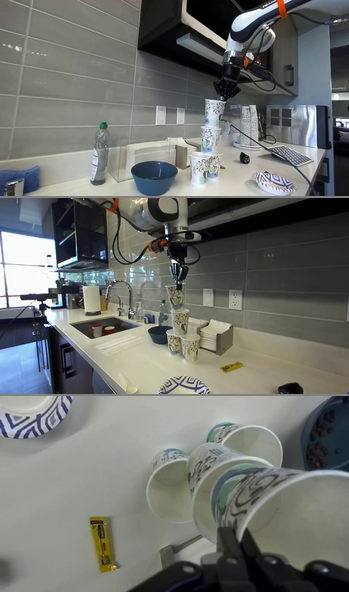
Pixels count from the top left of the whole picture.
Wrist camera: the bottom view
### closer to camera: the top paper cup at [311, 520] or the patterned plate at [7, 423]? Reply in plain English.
The top paper cup, it seems.

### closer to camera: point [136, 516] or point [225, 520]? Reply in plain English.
Point [225, 520], it seems.

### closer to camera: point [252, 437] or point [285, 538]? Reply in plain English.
Point [285, 538], it seems.

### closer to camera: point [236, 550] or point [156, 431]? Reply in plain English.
Point [236, 550], it seems.

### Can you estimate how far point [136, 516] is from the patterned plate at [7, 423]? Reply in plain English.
Best guess: 9.0 inches.

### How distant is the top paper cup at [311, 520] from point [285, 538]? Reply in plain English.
0.9 inches

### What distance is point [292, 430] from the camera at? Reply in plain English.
It's 19.6 inches away.

